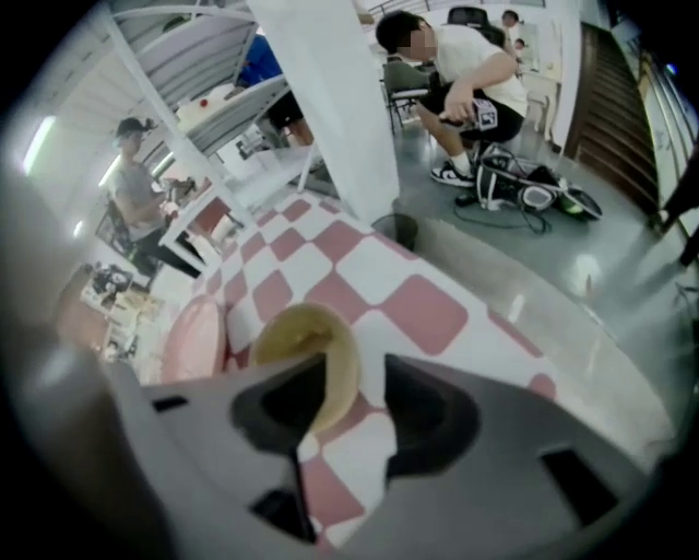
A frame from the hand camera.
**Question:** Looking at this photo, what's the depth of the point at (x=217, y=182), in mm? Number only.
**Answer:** 460

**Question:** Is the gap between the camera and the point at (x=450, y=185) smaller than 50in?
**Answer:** yes

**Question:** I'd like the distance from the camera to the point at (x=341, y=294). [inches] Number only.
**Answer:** 7.9

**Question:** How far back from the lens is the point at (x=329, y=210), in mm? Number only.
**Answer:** 306

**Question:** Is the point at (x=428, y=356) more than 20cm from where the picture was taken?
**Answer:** no

